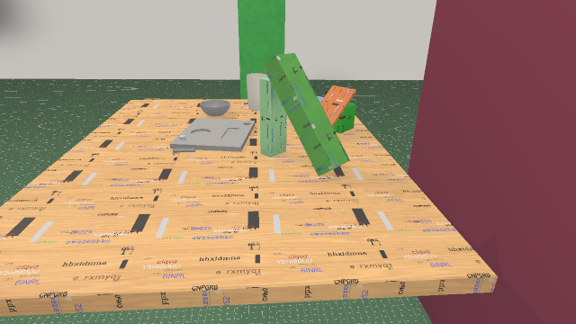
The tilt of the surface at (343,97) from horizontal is 37°.
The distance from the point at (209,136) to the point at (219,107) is 193 mm.
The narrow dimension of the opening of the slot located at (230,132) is 30 mm.
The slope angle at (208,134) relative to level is 6°.
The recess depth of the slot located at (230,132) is 3 mm.
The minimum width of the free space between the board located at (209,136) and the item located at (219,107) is 43 mm.
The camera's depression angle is 24°.
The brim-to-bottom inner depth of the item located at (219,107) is 30 mm.
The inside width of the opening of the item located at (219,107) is 86 mm.
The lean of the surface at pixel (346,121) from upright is 0°.
